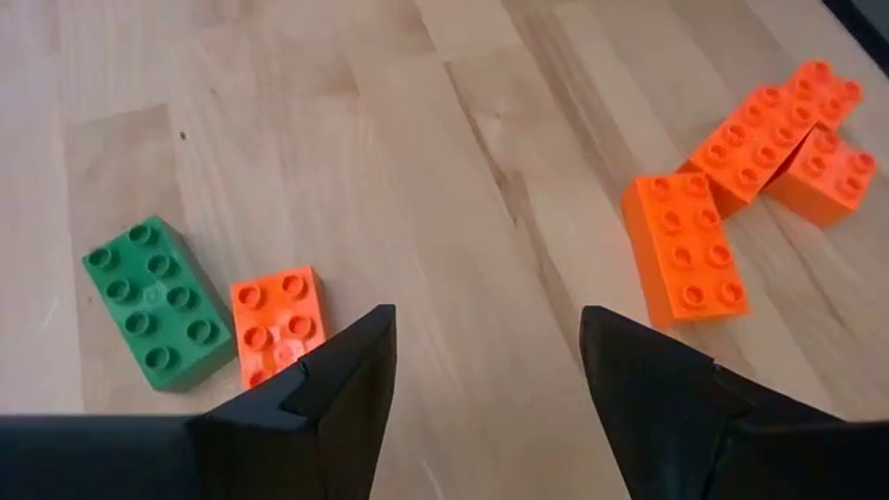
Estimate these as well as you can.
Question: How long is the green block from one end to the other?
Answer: approx. 2.5 inches

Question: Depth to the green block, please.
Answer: approx. 6.5 inches

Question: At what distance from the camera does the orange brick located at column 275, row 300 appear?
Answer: approx. 6.7 inches

